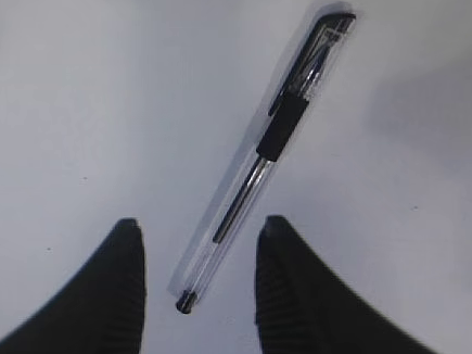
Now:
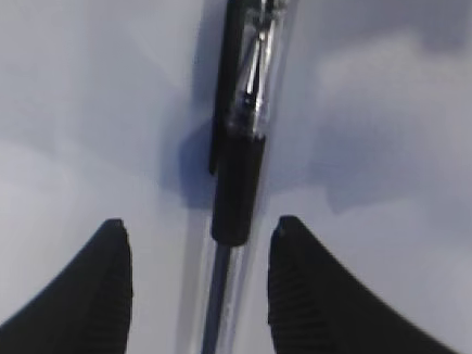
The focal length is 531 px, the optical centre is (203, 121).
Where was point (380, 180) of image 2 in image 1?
[357, 152]
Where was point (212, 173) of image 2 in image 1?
[270, 115]
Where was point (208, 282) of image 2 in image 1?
[238, 187]
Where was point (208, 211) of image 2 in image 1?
[257, 139]
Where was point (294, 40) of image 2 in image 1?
[340, 55]
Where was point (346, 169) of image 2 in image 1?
[342, 139]
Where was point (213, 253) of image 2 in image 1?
[248, 168]
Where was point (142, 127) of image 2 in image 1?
[242, 75]
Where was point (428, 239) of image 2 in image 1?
[372, 198]
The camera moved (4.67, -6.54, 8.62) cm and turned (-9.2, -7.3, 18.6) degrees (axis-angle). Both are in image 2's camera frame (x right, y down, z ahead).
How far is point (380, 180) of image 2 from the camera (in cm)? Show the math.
Same point in image 1: (357, 152)
Lens distortion: small
Corrected for the turn = (357, 152) rotated by (9.2, 7.3, -18.6) degrees = (423, 2)
Disparity in y = 2 − 180 = -178 px
Pixels from centre = 2 − 121 = -119 px
Depth = (focal length × move down − pixels from centre × move ahead) / disparity = (531 × (-6.54) − (-119) × 8.62) / (-178) = (-3472.74 − (-1025.78)) / (-178) = -2446.96 / (-178) = 13.7 cm
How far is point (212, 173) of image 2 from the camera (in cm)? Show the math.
Same point in image 1: (270, 115)
Lens distortion: small
Corrected for the turn = (270, 115) rotated by (9.2, 7.3, -18.6) degrees = (321, -4)
Disparity in y = -4 − 173 = -177 px
Pixels from centre = -4 − 121 = -125 px
Depth = (focal length × move down − pixels from centre × move ahead) / disparity = (531 × (-6.54) − (-125) × 8.62) / (-177) = (-3472.74 − (-1077.5)) / (-177) = -2395.24 / (-177) = 13.5 cm
